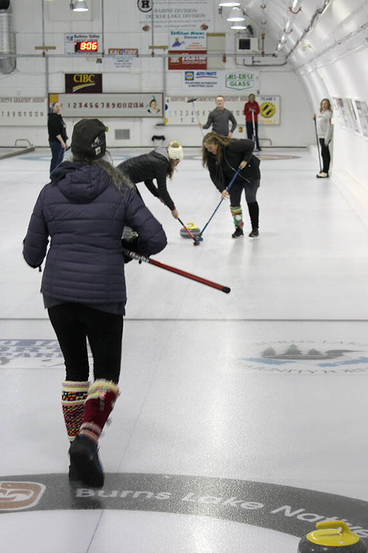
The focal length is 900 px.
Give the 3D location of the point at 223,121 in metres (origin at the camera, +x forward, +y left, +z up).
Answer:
(18.53, -0.80, 3.16)

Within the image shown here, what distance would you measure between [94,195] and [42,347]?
2452 mm

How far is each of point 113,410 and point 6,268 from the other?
454cm

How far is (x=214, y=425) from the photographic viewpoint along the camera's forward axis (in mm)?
4332

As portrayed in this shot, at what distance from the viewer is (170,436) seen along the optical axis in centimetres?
417

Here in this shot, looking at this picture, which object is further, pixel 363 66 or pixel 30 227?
pixel 363 66

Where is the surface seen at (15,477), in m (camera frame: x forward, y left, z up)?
(3.67, 0.69, -0.82)

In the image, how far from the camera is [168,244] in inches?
400

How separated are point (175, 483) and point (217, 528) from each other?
0.44 metres

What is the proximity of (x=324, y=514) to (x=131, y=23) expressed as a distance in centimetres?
2610

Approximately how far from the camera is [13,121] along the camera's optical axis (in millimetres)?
28425

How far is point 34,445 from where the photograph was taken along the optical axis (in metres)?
4.03

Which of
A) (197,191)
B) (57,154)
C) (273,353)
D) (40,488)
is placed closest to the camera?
(40,488)

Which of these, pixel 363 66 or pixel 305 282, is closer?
pixel 305 282

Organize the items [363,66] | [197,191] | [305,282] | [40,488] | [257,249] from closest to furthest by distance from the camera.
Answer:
[40,488]
[305,282]
[257,249]
[363,66]
[197,191]

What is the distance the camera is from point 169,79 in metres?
28.0

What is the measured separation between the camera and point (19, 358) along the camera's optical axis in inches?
219

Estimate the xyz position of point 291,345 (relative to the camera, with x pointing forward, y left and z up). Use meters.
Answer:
(5.88, -0.70, -0.45)

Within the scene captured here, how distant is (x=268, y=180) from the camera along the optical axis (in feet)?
58.0

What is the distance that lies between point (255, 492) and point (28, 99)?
26.1 m

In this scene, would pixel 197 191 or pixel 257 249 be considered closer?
pixel 257 249

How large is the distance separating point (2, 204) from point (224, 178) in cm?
506

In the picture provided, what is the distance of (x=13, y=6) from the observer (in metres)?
28.0
